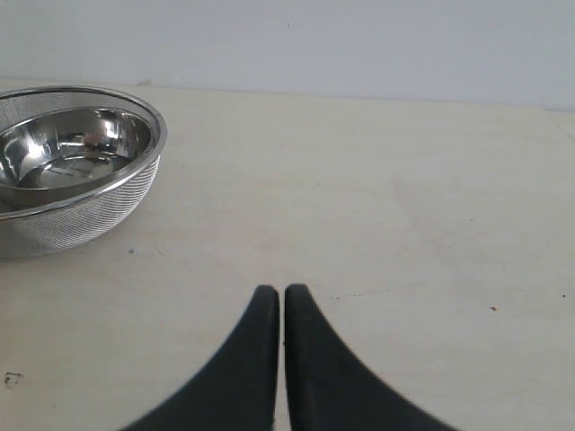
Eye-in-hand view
(1) What's the depth of the strainer at <72, 166> in this frame? Roughly is fine.
Solution: 0.41m
(2) From the camera, how far is the surface at <433, 69>? Roughly is fine.
Solution: 0.64m
(3) Estimate how far from the lens the surface at <431, 346> is. Roughly is fine.
Solution: 0.32m
(4) What's the camera's distance to the surface at <364, 101>? Roughly is fine.
Solution: 0.66m
(5) Taking the surface at <374, 382> as the reference, how far behind it is the surface at <303, 258> in depth? Roughly is fine.
Solution: 0.31m
(6) Give the depth of the surface at <285, 236> relative to the camera. Roughly is fine.
Solution: 0.40m
(7) depth from camera for the surface at <333, 197>
Roughly is fine.
Solution: 0.46m
